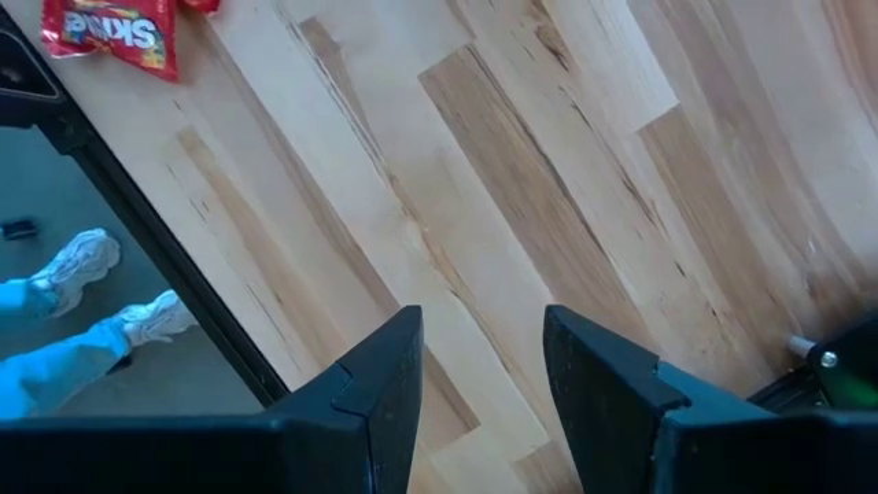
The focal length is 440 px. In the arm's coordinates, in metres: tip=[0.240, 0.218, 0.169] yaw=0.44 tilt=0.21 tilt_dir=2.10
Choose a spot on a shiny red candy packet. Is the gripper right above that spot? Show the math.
Shiny red candy packet: at (124, 28)
Where the gripper would land: (470, 233)
Error right in the picture ≈ -0.193 m
Error up in the picture ≈ 0.118 m
Picture right, in the arm's axes = (cos(yaw), sin(yaw)) = (cos(0.44), sin(0.44)) = (0.905, 0.426)
Picture up, in the arm's axes = (-sin(yaw), cos(yaw)) = (-0.426, 0.905)
Move = error right × picture right + error up × picture up = -0.193 × (0.905, 0.426) + 0.118 × (-0.426, 0.905) = (-0.225, 0.025) m
New position = tip + move = (0.240, 0.218) + (-0.225, 0.025) = (0.015, 0.243) m
Distance to move = √((-0.225)² + 0.025²) = 0.226 m
Lined up (within 0.02 m)? 0.226 ≥ 0.02, so no
